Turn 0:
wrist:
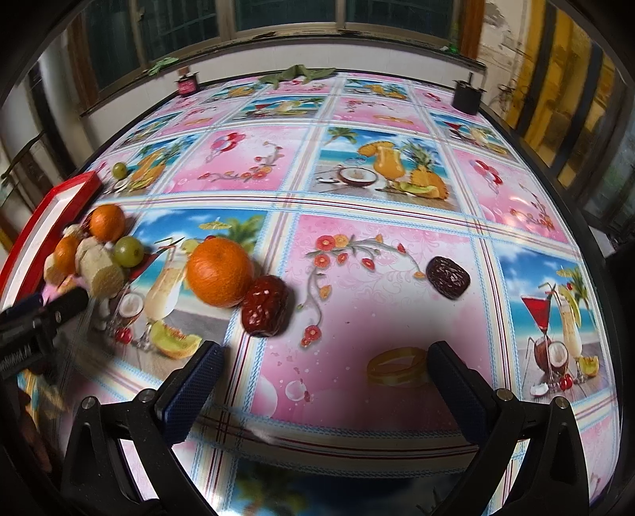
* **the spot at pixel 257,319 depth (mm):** 106
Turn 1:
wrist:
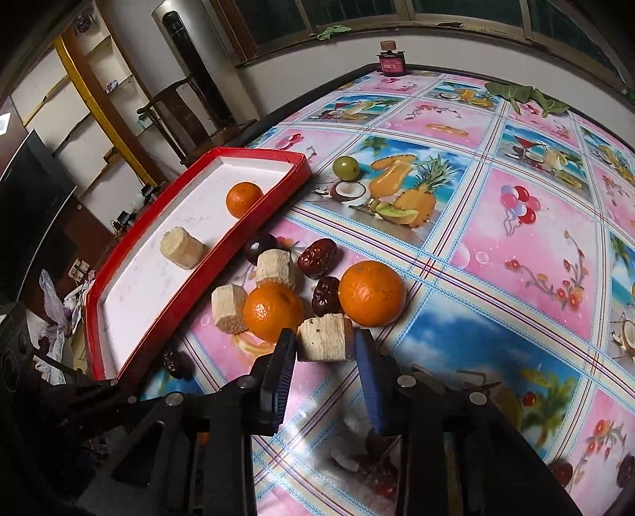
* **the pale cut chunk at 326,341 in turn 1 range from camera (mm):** 119
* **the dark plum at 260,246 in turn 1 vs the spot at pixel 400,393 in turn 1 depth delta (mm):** 102
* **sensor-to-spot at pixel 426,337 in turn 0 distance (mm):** 117
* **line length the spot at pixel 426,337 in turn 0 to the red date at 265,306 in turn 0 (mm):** 83
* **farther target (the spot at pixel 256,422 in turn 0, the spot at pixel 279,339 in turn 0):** spot at pixel 279,339 in turn 0
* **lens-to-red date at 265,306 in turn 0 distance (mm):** 108
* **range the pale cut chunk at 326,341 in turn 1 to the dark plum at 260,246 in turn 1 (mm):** 90
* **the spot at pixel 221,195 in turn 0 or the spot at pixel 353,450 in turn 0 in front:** spot at pixel 353,450 in turn 0
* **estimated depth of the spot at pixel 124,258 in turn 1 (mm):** 264
